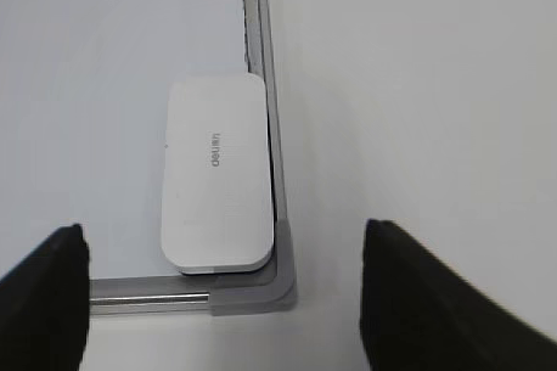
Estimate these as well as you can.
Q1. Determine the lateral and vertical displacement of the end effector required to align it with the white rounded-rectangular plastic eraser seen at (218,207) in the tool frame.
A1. 1 millimeter to the right / 102 millimeters down

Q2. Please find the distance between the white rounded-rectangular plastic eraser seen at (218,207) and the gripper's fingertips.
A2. 215 millimeters

